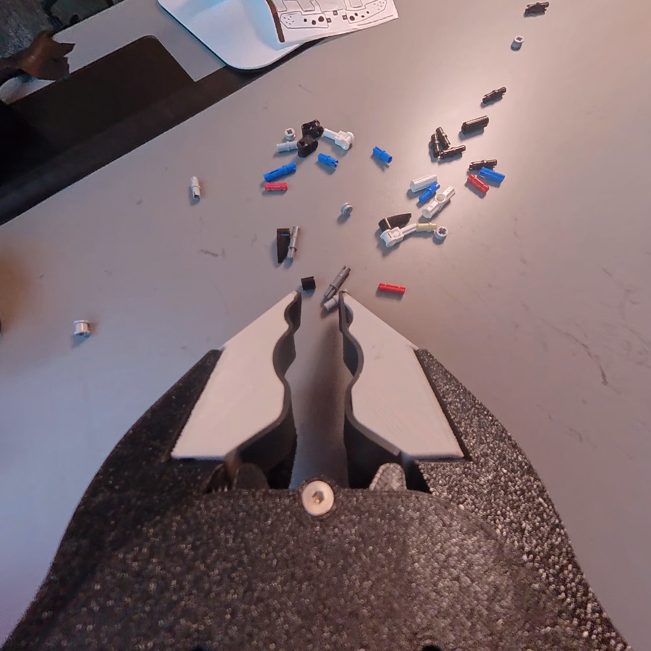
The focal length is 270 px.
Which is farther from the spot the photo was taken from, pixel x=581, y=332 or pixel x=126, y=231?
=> Pixel x=126, y=231
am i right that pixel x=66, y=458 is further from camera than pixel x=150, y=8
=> No
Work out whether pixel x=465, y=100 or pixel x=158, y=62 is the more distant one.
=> Pixel x=158, y=62
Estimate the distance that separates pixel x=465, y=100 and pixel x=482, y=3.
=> 11.2 centimeters
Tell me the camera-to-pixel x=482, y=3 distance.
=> 23.0 centimeters
